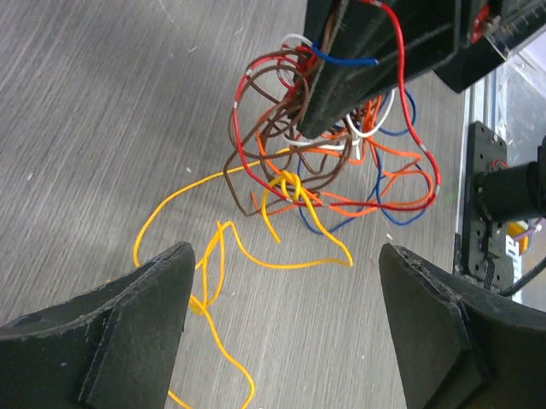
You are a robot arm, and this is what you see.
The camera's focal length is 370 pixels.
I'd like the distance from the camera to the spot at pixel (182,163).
26.3 cm
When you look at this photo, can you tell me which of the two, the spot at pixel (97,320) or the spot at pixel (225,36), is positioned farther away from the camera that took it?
the spot at pixel (225,36)
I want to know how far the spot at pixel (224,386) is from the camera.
24.4 cm
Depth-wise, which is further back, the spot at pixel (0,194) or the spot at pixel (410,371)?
the spot at pixel (0,194)
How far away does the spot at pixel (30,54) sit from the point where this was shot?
23.1 cm
